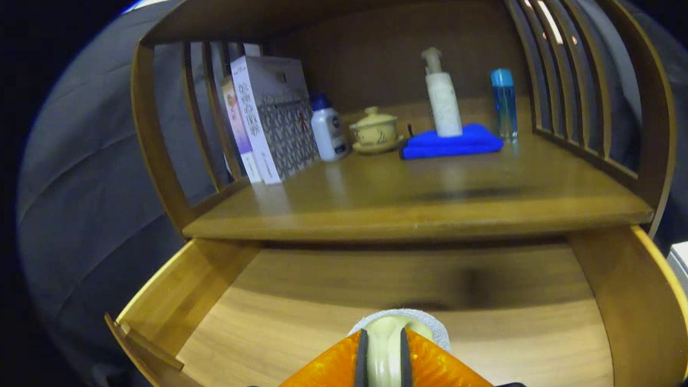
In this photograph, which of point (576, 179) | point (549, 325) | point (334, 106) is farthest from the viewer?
point (334, 106)

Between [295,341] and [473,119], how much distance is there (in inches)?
19.32

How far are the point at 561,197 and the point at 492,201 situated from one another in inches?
2.45

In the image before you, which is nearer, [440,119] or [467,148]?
[467,148]

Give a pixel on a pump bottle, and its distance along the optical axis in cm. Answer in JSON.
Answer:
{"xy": [444, 97], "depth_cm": 34.8}

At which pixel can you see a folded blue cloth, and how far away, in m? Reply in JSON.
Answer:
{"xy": [451, 143], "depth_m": 0.312}

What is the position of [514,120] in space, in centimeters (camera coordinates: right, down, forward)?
(25.8, -14.4, 31.7)

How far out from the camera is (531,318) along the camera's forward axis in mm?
151

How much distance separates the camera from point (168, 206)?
0.939ft

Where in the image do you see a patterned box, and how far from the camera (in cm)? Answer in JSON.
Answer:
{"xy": [274, 116], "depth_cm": 37.3}

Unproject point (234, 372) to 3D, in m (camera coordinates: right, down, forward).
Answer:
(-0.124, 0.200, 0.176)

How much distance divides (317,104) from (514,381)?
0.47 m

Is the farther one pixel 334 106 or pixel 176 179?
pixel 334 106

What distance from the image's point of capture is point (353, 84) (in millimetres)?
469

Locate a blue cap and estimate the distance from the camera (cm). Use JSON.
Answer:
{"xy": [321, 102], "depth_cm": 38.9}

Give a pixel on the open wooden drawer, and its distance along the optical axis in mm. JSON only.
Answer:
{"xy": [173, 297], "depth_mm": 247}

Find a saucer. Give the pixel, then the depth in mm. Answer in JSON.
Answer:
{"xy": [379, 148], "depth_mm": 389}

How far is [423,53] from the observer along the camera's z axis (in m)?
0.35

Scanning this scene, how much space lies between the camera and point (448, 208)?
17.8 cm

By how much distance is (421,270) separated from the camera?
26.8 cm

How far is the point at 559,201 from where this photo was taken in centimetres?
14.0

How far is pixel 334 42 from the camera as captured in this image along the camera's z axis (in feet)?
1.43

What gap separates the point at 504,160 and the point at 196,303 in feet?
1.48
